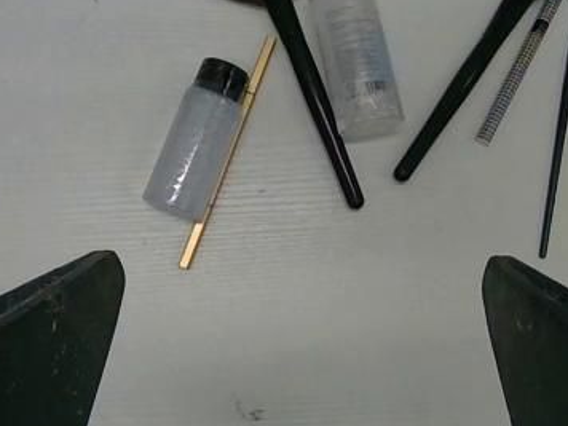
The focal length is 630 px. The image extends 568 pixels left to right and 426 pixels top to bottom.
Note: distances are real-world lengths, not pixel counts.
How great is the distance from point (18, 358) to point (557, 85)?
38.5 cm

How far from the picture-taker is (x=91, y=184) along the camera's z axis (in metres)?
0.372

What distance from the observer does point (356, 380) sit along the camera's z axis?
0.366 meters

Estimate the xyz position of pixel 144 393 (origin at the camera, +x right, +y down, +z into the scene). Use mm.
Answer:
(-78, 101, 359)

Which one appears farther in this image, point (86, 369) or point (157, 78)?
point (157, 78)

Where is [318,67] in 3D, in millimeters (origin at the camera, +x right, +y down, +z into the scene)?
(22, -91, 386)

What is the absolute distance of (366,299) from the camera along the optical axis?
0.373m

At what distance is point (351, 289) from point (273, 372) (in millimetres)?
66

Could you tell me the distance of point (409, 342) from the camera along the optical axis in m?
0.371

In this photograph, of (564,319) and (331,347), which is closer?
(564,319)

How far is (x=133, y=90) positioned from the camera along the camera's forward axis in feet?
1.250

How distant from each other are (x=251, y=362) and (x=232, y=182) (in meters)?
0.106

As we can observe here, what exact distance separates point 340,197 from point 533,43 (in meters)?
0.166

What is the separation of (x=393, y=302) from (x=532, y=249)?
9.5 centimetres

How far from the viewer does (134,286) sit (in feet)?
1.202

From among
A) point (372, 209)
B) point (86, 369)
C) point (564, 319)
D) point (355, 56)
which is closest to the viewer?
point (564, 319)

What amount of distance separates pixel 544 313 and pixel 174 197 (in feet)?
0.860

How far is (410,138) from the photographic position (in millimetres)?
387

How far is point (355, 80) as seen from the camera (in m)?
0.354

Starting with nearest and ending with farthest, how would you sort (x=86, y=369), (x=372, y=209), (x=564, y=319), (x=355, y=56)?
(x=564, y=319) → (x=86, y=369) → (x=355, y=56) → (x=372, y=209)

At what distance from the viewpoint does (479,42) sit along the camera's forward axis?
392mm

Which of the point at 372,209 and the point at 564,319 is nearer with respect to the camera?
the point at 564,319

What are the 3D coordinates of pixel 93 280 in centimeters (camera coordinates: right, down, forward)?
(-4.1, 1.4, 13.7)
